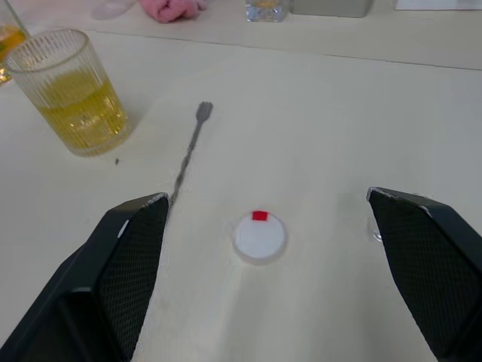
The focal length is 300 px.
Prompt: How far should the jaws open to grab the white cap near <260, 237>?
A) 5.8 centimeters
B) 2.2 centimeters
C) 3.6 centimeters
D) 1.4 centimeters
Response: C)

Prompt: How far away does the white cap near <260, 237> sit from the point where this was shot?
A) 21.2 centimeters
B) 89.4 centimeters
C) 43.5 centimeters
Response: A)

